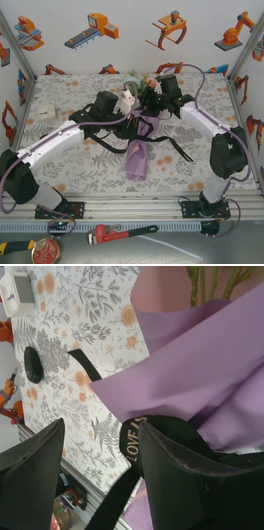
Sideways adjustment for the black disc at 33,365?
Answer:
0.173 meters to the left.
Report the depth value at the black disc at 33,365.
Answer:
0.537 meters.
